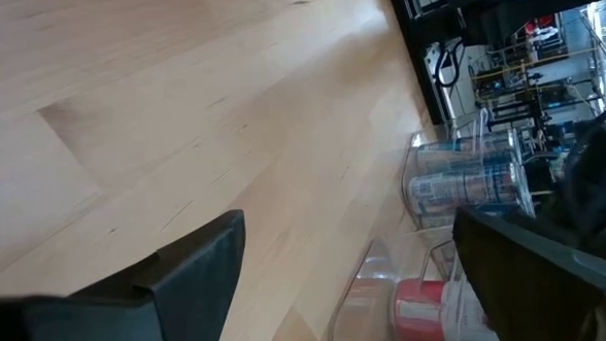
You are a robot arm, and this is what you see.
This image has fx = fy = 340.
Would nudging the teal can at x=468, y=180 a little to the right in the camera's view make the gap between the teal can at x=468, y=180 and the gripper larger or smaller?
larger
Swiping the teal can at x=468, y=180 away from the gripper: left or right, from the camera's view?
right
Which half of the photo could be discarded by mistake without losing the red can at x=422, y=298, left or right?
left
